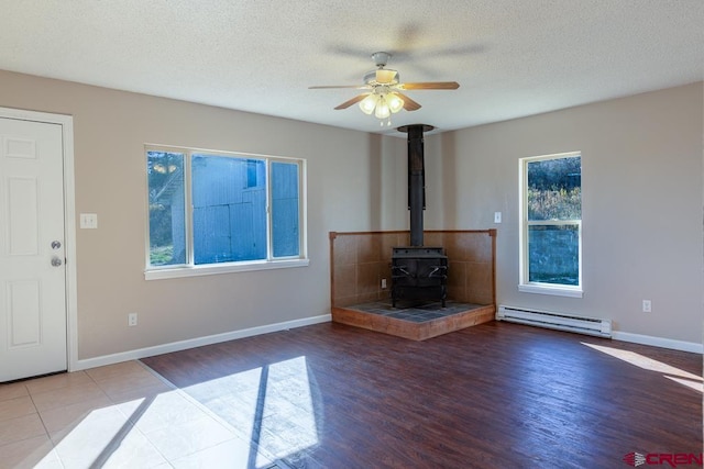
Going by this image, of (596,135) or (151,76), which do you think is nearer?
(151,76)

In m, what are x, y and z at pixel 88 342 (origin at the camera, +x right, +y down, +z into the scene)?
(-2.20, 0.90, 3.64)

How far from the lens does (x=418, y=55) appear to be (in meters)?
3.12

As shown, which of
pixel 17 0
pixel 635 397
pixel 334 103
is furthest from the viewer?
pixel 334 103

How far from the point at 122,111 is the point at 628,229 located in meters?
4.82

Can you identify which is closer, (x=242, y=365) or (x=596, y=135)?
(x=242, y=365)

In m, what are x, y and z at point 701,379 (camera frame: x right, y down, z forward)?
(2.54, 1.06, 3.17)

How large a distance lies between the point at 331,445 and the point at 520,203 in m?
3.78

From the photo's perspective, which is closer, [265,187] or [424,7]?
[424,7]

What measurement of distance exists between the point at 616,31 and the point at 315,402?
3063 mm

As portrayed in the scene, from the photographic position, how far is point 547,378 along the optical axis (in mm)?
3273

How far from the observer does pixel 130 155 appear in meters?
3.85

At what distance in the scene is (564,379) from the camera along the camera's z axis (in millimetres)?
3244

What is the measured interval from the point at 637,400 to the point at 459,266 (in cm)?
298

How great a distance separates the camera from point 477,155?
547 cm

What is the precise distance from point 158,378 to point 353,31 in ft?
9.47

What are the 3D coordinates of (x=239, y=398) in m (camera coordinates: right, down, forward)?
(-0.77, 1.12, 2.97)

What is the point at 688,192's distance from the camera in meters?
3.87

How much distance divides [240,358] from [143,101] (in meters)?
2.46

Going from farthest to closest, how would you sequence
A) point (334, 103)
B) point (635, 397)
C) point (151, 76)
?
1. point (334, 103)
2. point (151, 76)
3. point (635, 397)

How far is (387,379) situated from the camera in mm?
3301

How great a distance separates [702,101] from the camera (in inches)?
149

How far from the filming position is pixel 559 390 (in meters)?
3.03
